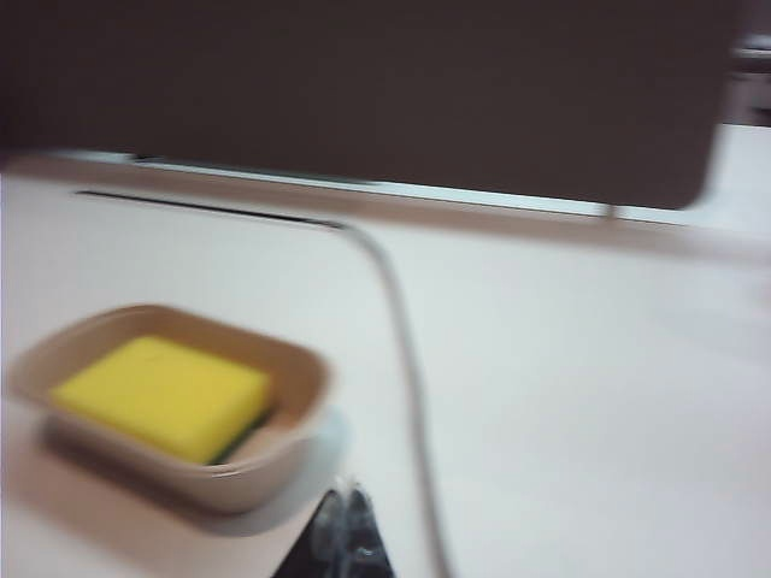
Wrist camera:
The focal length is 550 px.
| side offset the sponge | left by 0.114m |
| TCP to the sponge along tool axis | 0.185m |
